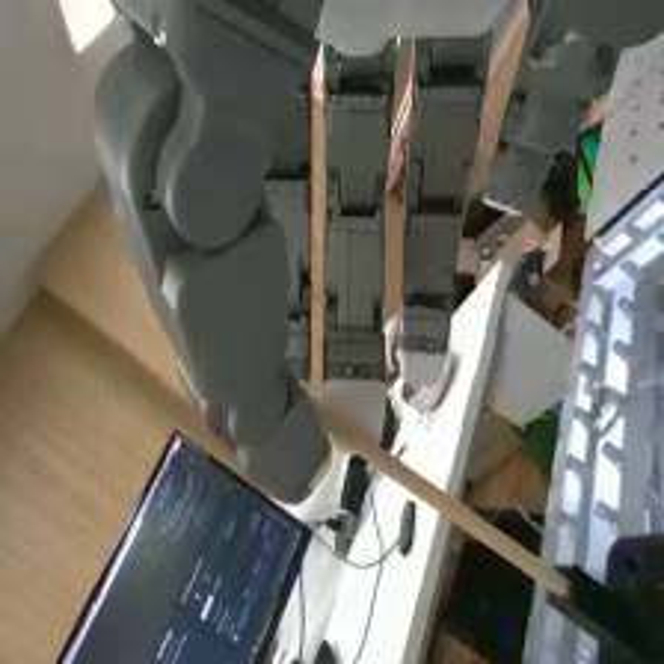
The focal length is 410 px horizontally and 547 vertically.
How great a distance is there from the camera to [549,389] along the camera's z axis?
666 mm

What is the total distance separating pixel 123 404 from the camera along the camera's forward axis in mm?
2560

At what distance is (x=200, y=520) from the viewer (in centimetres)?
80.0

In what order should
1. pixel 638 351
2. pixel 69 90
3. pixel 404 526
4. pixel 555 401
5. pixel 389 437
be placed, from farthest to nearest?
pixel 69 90, pixel 389 437, pixel 555 401, pixel 404 526, pixel 638 351

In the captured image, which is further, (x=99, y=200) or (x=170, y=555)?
(x=99, y=200)

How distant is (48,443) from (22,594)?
61.2 centimetres

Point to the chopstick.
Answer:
(460, 511)

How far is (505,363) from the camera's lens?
2.112 feet

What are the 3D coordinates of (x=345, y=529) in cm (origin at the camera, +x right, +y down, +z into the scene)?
(2.0, 32.2, 87.0)

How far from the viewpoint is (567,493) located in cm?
22.6

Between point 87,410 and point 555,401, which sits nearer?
point 555,401

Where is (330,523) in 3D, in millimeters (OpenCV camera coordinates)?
(-13, 325, 906)

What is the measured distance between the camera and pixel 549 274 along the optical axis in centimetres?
190.3

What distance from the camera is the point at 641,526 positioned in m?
0.18

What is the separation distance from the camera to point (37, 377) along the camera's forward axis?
248.5cm

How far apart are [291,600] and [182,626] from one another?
11.70 inches

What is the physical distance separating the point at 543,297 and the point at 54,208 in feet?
9.05

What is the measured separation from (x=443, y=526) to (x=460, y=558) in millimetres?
489
